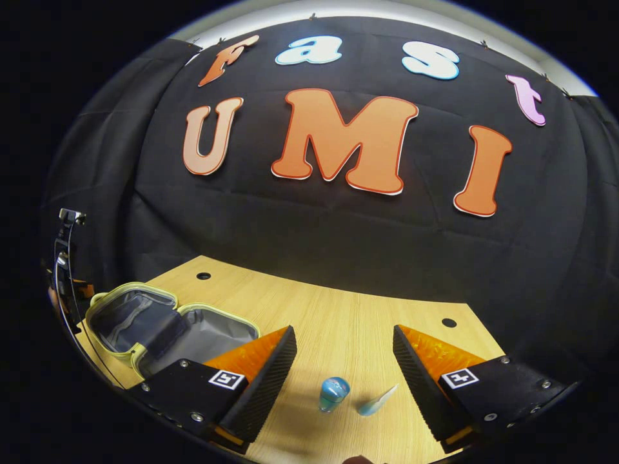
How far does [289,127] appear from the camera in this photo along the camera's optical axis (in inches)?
19.73

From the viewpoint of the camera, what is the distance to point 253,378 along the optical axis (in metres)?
0.07

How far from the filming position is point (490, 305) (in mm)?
503

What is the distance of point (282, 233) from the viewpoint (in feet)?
2.06

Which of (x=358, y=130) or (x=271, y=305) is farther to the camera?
(x=271, y=305)

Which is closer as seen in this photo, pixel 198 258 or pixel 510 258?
pixel 510 258

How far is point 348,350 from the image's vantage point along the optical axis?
0.40 meters

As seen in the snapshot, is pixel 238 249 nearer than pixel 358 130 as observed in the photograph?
No

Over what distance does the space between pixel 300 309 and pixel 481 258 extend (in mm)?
583

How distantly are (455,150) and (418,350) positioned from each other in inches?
21.31

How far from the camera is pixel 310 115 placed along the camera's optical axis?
1.559ft

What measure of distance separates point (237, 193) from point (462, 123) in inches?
27.34

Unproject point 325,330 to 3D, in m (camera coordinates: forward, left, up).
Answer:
(0.470, -0.031, -0.283)

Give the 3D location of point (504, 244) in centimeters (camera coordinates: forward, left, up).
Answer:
(42.6, -59.4, -3.9)

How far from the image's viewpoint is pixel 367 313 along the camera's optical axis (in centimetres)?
54.6

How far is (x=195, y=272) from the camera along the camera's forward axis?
2.195 ft

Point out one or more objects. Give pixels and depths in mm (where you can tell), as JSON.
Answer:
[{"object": "blue bottle", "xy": [333, 393], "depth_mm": 180}, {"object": "suitcase", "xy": [166, 328]}, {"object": "small pale-blue tube", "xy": [377, 401]}, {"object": "desk", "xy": [346, 322], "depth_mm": 505}]

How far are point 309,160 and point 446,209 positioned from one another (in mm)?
393
